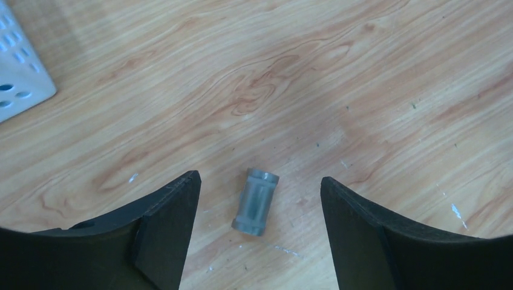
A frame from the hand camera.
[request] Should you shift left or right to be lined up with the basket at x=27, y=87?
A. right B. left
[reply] B.
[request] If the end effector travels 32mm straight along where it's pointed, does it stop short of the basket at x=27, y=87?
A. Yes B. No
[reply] A.
